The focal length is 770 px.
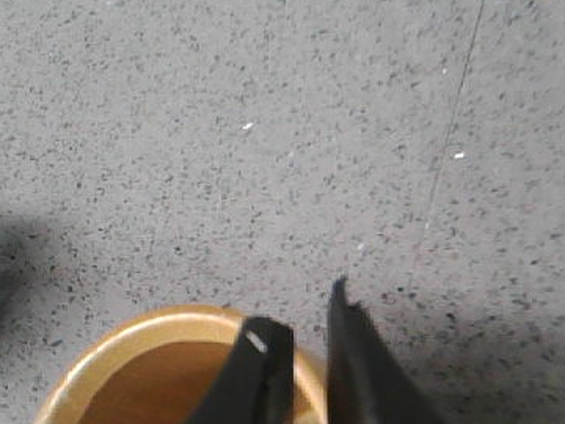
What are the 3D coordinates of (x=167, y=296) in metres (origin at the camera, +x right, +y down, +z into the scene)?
(-0.051, 0.037, 0.347)

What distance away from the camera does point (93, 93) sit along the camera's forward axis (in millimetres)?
409

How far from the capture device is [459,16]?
13.44 inches

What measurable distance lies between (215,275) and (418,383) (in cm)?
10.0

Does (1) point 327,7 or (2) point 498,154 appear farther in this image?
(1) point 327,7

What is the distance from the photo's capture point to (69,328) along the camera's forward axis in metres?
0.36

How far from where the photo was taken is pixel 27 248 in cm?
38.8

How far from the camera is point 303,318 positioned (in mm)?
318

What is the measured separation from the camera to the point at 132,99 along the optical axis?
1.303ft

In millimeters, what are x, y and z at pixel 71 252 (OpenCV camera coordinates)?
(-102, 19, 377)

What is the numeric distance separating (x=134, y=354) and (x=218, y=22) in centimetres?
23.8

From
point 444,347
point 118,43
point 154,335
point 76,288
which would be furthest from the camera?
point 118,43

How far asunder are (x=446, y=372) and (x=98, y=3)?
28.1cm

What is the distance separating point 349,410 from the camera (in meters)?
0.09

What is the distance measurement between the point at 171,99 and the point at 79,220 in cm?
7.5

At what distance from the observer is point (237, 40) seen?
1.262 ft

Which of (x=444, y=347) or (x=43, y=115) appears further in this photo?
(x=43, y=115)

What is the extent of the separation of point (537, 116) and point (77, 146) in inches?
8.94

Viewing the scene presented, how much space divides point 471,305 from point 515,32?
12.1cm

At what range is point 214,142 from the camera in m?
0.37

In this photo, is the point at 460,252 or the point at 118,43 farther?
the point at 118,43

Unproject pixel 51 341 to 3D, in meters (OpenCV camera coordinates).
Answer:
(-0.106, 0.059, 0.362)

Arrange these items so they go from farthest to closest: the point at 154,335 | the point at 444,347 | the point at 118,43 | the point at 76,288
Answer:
the point at 118,43
the point at 76,288
the point at 444,347
the point at 154,335
